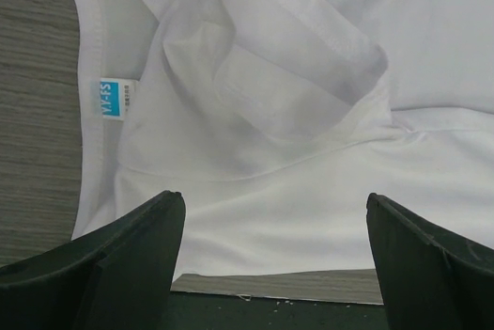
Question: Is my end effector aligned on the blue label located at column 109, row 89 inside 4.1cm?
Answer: No

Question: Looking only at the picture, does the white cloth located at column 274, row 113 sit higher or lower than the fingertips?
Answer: In the picture, the white cloth located at column 274, row 113 appears higher than the fingertips.

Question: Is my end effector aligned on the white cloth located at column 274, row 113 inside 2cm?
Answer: No

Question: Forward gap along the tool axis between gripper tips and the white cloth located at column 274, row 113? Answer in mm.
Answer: Close to 90mm.

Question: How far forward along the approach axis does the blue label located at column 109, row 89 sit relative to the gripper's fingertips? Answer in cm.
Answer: Around 8.3cm to go.

